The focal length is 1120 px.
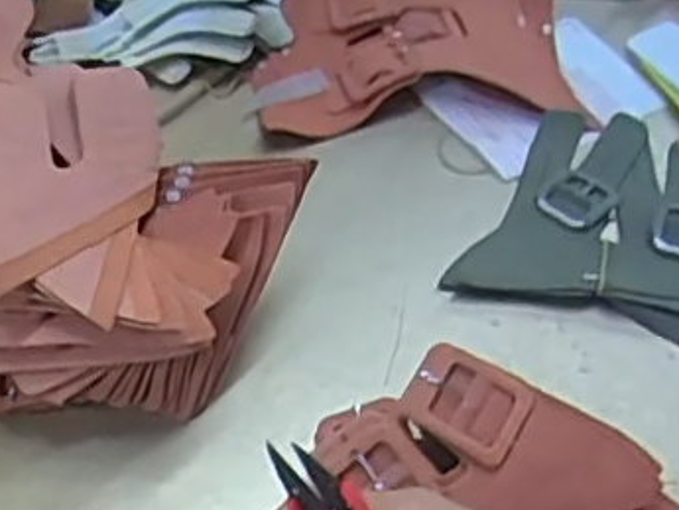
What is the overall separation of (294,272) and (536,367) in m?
0.156

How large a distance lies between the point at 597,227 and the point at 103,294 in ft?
1.103

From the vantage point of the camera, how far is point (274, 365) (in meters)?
0.656

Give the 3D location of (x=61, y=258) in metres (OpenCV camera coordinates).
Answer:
(-0.138, 0.002, 0.550)

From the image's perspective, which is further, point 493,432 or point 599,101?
point 599,101

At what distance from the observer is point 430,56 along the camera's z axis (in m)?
0.794

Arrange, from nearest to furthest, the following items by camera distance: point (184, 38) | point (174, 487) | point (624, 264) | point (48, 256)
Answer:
point (48, 256) → point (174, 487) → point (624, 264) → point (184, 38)

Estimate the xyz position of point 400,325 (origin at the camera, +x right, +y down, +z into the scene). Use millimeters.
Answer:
(37, 43, 679)

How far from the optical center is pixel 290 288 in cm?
68.3

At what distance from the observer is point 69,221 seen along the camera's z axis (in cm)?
58.4

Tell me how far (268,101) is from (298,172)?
186 mm

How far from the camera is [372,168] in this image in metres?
0.755

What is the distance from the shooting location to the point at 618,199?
738 millimetres

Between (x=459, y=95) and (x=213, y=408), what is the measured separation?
0.300 meters

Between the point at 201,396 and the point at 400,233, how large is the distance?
0.178 metres

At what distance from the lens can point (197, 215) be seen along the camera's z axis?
615mm

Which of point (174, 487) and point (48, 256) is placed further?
point (174, 487)

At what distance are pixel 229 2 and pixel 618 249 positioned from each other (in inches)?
12.39

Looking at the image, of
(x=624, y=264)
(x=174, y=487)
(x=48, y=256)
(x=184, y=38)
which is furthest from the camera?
(x=184, y=38)

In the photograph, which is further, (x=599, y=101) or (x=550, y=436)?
(x=599, y=101)

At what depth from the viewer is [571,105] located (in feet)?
2.622

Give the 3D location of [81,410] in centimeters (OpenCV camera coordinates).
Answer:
(-14.6, 8.8, 62.1)

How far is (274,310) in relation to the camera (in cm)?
67.9
